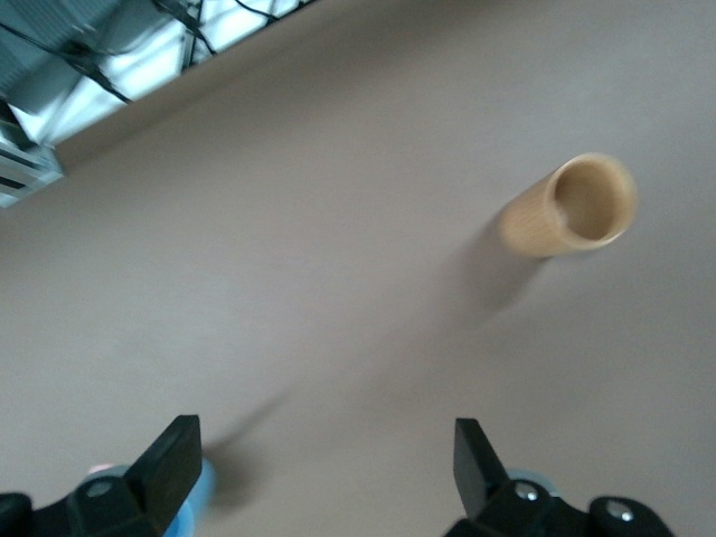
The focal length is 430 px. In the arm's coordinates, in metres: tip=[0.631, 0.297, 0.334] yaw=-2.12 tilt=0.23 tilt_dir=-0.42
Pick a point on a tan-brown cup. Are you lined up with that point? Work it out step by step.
Tan-brown cup: at (571, 207)
Spot straight below the gripper: (358, 355)
Offset right in the picture: about 0.240 m
Offset up in the picture: about 0.161 m
Picture right, in the arm's axes = (cos(yaw), sin(yaw)) = (cos(-2.12), sin(-2.12)) = (-0.522, -0.853)
Picture up, in the arm's axes = (-sin(yaw), cos(yaw)) = (0.853, -0.522)
Move = offset right * picture right + offset up * picture up = 0.240 * (-0.522, -0.853) + 0.161 * (0.853, -0.522) = (0.012, -0.289) m
Target = tip + move = (0.631, 0.297) + (0.012, -0.289) = (0.643, 0.008) m
Distance to move = sqrt(0.012^2 + (-0.289)^2) = 0.289 m
Lined up (within 0.02 m)? 0.289 >= 0.02, so no
